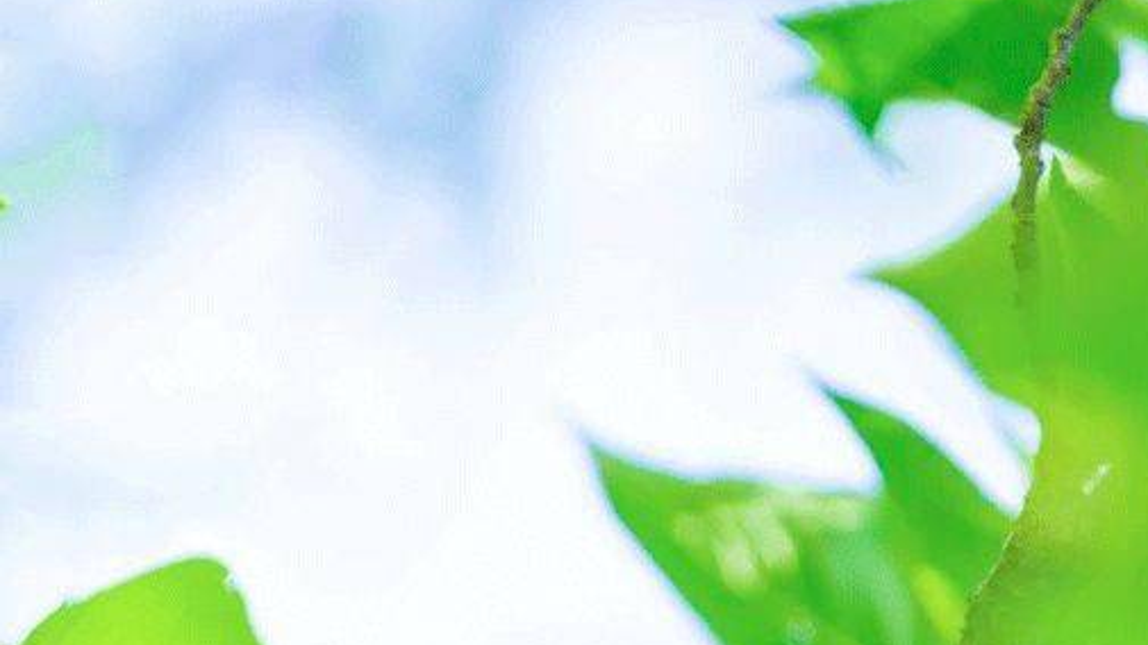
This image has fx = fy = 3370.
Prompt: Camera distance of the small branch fork at pixel column 1053, row 82?
Response: 0.615 m.

Prompt: What's the camera depth reading for the bright green foliage at pixel column 821, row 578?
Response: Maybe 0.632 m.

